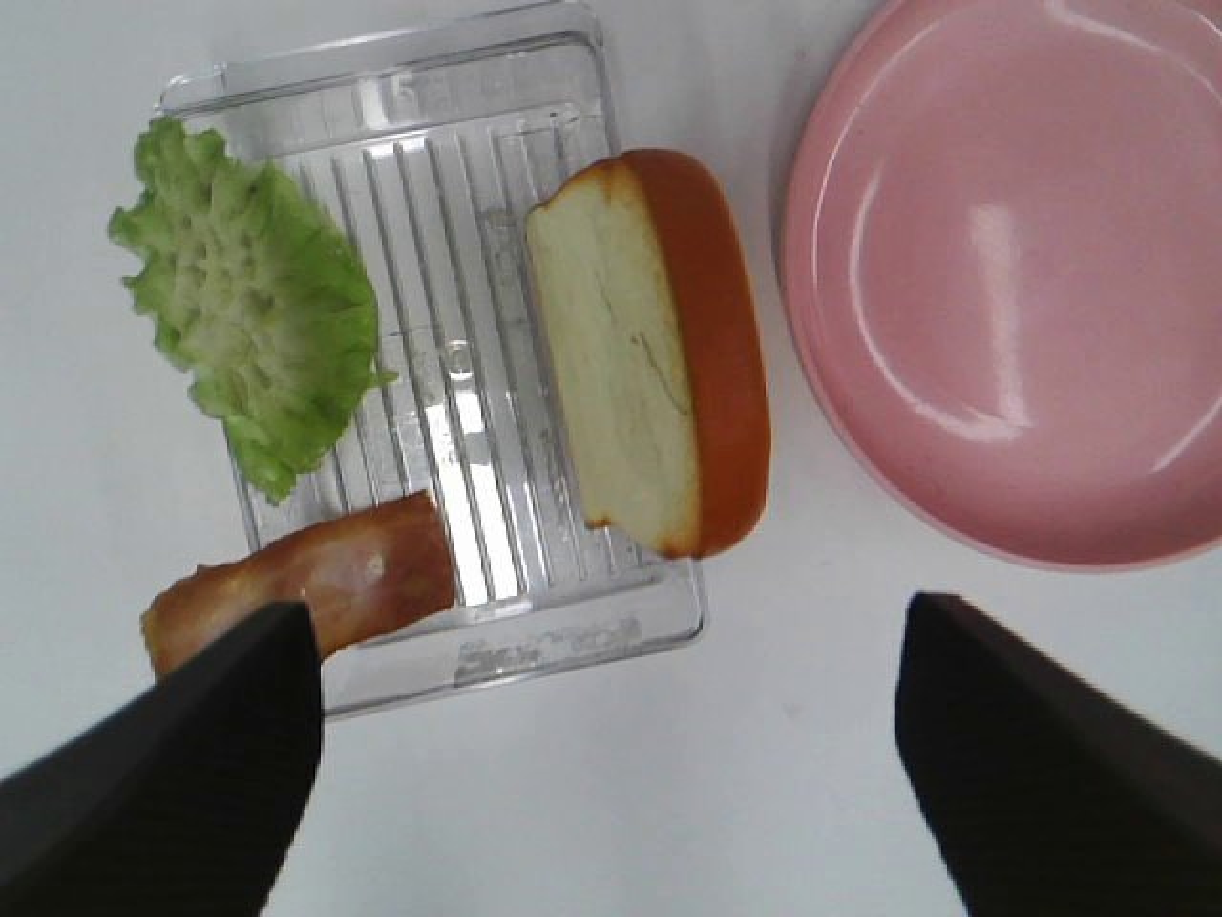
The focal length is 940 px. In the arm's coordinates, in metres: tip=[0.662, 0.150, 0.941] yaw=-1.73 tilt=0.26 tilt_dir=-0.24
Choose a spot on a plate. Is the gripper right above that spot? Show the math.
Plate: at (1003, 239)
Where the gripper would land: (582, 459)
Offset right in the picture ≈ 0.147 m
Offset up in the picture ≈ 0.075 m
Picture right, in the arm's axes = (cos(yaw), sin(yaw)) = (cos(-1.73), sin(-1.73)) = (-0.159, -0.987)
Picture up, in the arm's axes = (-sin(yaw), cos(yaw)) = (0.987, -0.159)
Move = offset right · picture right + offset up · picture up = 0.147 · (-0.159, -0.987) + 0.075 · (0.987, -0.159) = (0.051, -0.157) m
New position = tip + move = (0.662, 0.150) + (0.051, -0.157) = (0.713, -0.007) m
Length of the move = √(0.051² + (-0.157)²) = 0.165 m
Lined up (within 0.02 m)? 0.165 ≥ 0.02, so no
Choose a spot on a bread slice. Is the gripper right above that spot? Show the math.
Bread slice: at (642, 287)
Where the gripper would land: (582, 459)
Offset right in the picture ≈ 0.012 m
Offset up in the picture ≈ 0.053 m
Picture right, in the arm's axes = (cos(yaw), sin(yaw)) = (cos(-1.73), sin(-1.73)) = (-0.159, -0.987)
Picture up, in the arm's axes = (-sin(yaw), cos(yaw)) = (0.987, -0.159)
Move = offset right · picture right + offset up · picture up = 0.012 · (-0.159, -0.987) + 0.053 · (0.987, -0.159) = (0.050, -0.020) m
New position = tip + move = (0.662, 0.150) + (0.050, -0.020) = (0.712, 0.130) m
Length of the move = √(0.050² + (-0.020)²) = 0.054 m
Lined up (within 0.02 m)? 0.054 ≥ 0.02, so no
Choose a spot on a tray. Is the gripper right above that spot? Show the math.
Tray: at (426, 134)
Where the gripper would land: (582, 459)
Offset right in the picture ≈ -0.055 m
Offset up in the picture ≈ 0.108 m
Picture right, in the arm's axes = (cos(yaw), sin(yaw)) = (cos(-1.73), sin(-1.73)) = (-0.159, -0.987)
Picture up, in the arm's axes = (-sin(yaw), cos(yaw)) = (0.987, -0.159)
Move = offset right · picture right + offset up · picture up = -0.055 · (-0.159, -0.987) + 0.108 · (0.987, -0.159) = (0.115, 0.037) m
New position = tip + move = (0.662, 0.150) + (0.115, 0.037) = (0.777, 0.187) m
Length of the move = √(0.115² + 0.037²) = 0.121 m
Lined up (within 0.02 m)? 0.121 ≥ 0.02, so no
